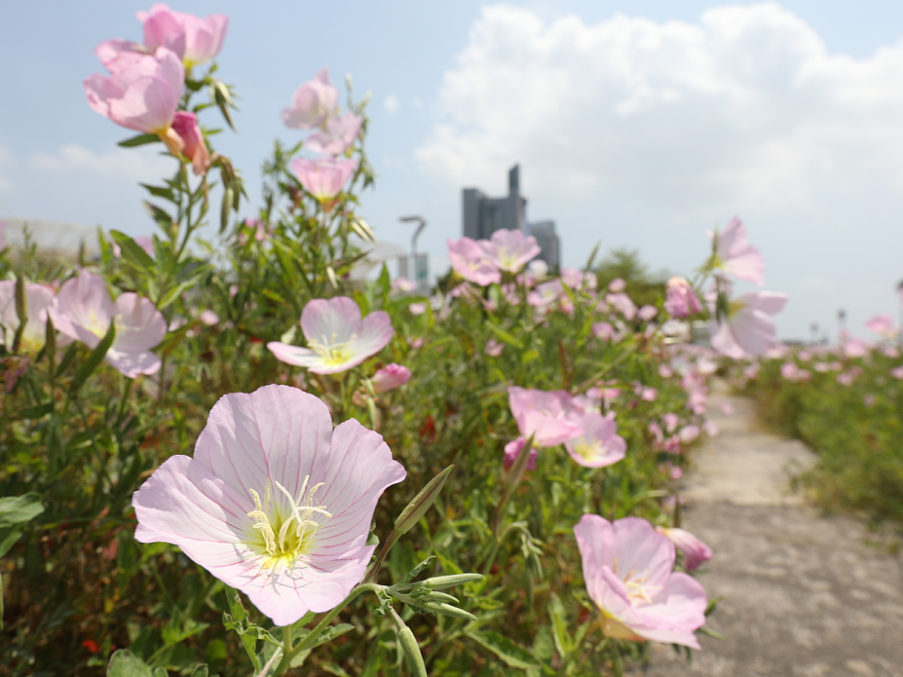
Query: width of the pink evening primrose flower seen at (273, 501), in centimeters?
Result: Approximately 6 cm
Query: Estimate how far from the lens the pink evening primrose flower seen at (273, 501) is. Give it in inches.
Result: Approximately 6 in
